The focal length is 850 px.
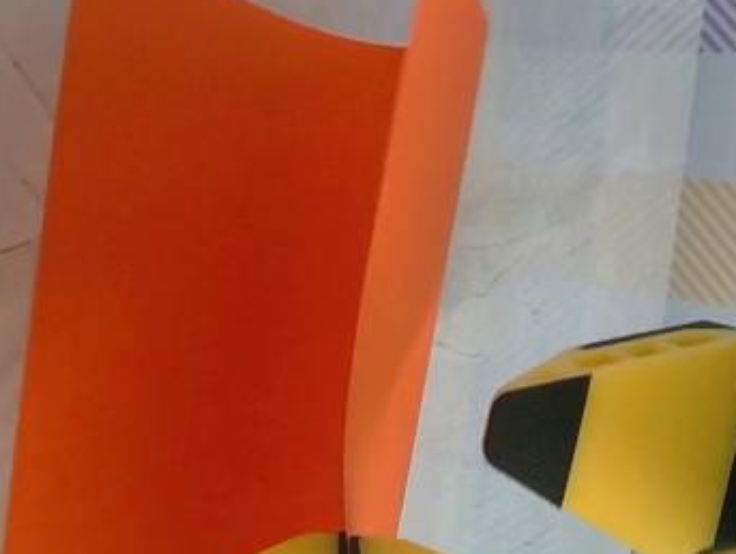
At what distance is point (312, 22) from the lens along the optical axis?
0.175 m

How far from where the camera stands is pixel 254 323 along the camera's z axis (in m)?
0.165

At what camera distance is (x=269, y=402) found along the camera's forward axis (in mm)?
171

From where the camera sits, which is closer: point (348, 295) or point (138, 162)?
point (138, 162)

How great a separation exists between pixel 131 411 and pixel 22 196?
0.043 metres

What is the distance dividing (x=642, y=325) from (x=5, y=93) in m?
0.449

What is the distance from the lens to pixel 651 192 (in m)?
0.476

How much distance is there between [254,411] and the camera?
168 mm

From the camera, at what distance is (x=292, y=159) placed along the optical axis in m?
0.167

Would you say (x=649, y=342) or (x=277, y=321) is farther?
(x=649, y=342)

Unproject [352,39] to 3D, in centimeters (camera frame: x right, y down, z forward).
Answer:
(-0.3, -5.3, 18.7)

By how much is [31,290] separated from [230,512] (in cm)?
6.4

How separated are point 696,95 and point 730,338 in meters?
0.449

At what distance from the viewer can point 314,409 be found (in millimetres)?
179

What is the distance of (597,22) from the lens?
34.2 cm

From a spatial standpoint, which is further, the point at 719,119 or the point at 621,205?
the point at 719,119

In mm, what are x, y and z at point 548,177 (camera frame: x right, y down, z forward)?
(68, -38, 319)
